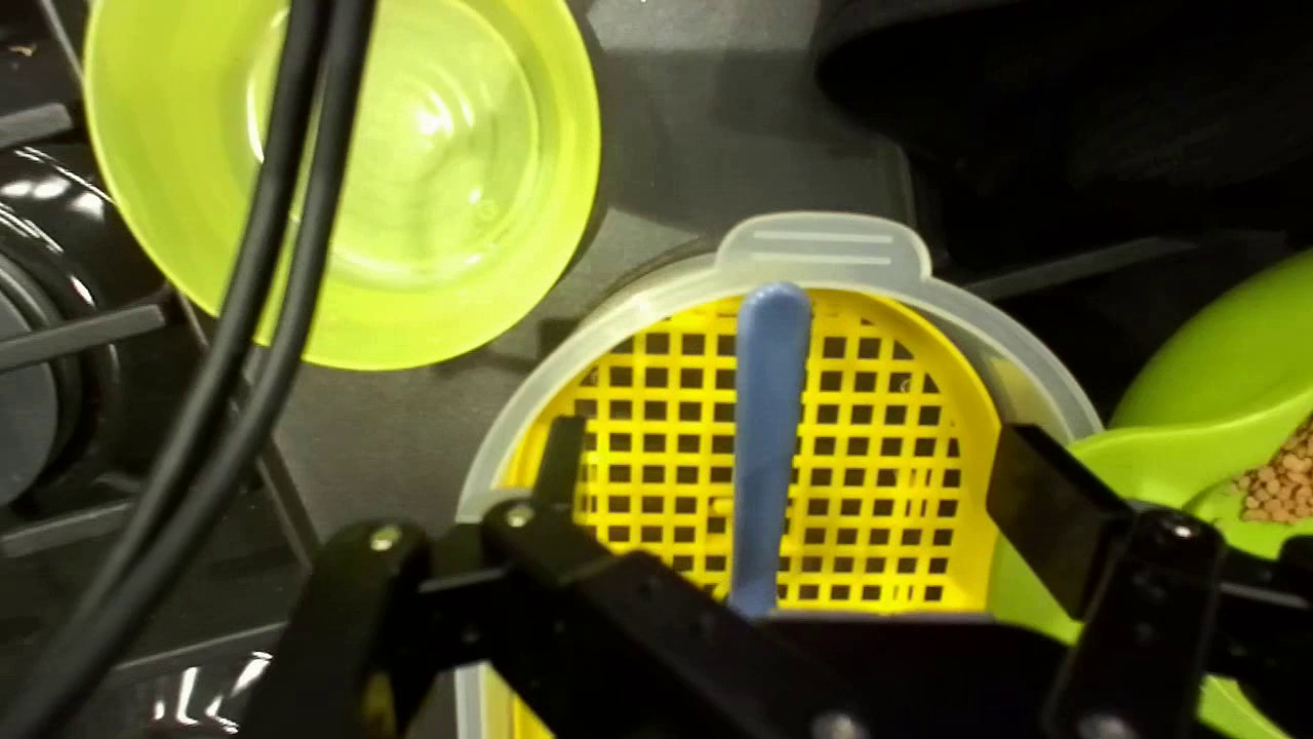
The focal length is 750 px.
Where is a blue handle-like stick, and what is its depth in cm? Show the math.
Position in the image: (769, 430)
Opposite edges: (735, 449), (794, 452)
Size in the image = sqrt((794 - 735)^2 + (452 - 449)^2) = 59 px
True size: about 1.5 cm
Distance = focal length * true size / size in the image = 750 * 1.5 / 59 = 19.1 cm
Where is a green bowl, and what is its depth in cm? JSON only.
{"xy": [1199, 380], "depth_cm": 19.1}
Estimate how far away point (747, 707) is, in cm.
7.1
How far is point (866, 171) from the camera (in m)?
0.24
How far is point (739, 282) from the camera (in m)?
0.17
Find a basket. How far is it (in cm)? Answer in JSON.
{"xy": [657, 441], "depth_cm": 24.5}
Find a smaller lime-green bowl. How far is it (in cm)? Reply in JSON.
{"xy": [410, 154], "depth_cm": 22.8}
